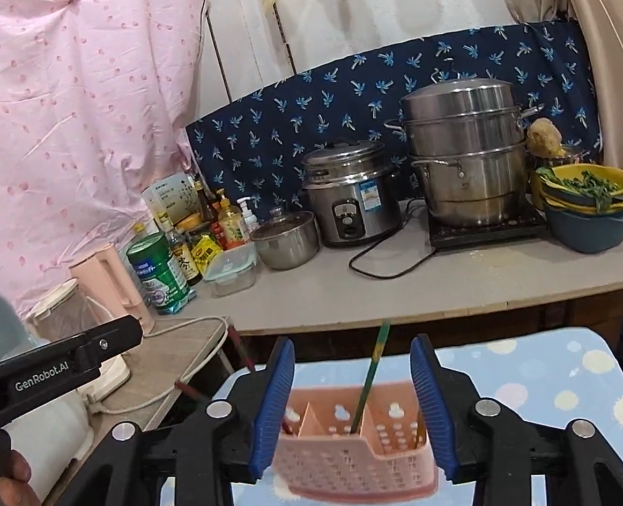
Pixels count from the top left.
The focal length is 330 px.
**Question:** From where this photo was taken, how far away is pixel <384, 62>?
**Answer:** about 35.0 inches

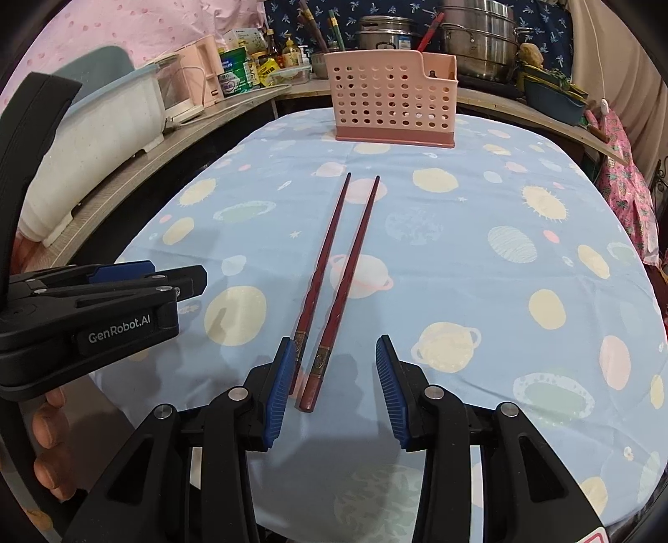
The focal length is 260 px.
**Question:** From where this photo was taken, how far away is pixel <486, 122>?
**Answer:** about 16.4 inches

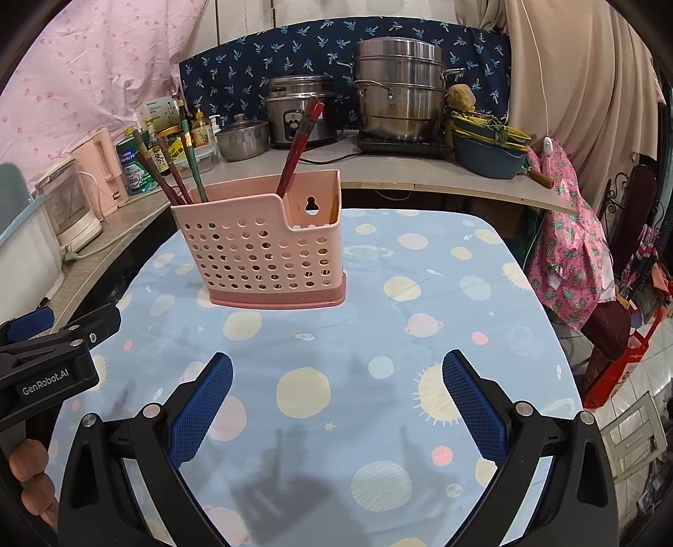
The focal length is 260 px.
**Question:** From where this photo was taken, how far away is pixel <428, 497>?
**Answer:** about 5.8 inches

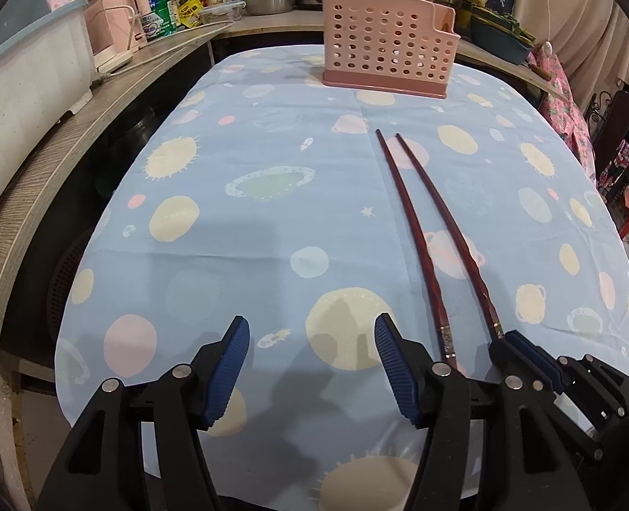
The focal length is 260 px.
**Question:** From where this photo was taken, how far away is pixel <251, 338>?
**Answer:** about 5.9 inches

